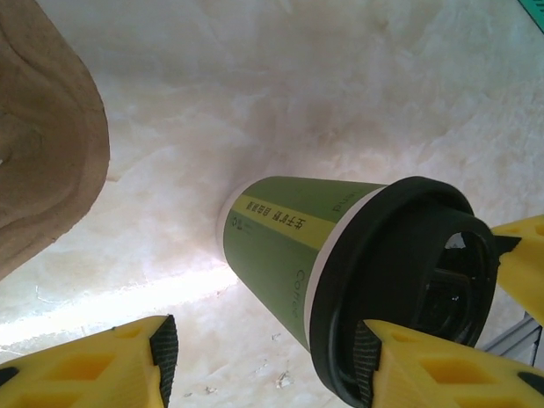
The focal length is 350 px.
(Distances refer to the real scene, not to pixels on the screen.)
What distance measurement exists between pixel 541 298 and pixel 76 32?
0.786ft

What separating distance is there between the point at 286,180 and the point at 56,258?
0.116 meters

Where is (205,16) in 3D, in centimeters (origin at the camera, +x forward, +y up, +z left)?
(17.4, 9.5, 3.4)

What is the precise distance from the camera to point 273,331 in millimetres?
245

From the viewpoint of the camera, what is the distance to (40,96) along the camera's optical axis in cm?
11.5

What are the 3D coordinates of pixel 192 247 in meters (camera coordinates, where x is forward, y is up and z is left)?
(0.196, -0.025, 0.046)

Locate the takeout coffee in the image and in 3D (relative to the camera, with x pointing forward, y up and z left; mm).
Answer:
[279,249], at (136, -18, -3)

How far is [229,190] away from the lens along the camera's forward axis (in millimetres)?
202

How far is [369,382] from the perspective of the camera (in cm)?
8.4

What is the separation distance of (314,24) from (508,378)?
0.674 feet

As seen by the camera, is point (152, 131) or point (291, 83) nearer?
point (152, 131)

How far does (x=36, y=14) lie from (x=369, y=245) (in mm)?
123

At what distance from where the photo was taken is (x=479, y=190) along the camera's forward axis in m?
0.371

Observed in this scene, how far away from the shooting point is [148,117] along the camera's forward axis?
168 millimetres

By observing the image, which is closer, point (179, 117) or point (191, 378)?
point (179, 117)

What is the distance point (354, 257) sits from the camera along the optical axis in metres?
0.107

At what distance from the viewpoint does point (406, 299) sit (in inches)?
3.96
